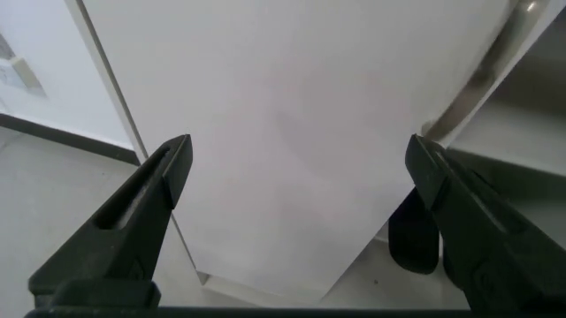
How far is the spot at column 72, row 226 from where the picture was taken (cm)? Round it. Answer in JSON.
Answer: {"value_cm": 66}
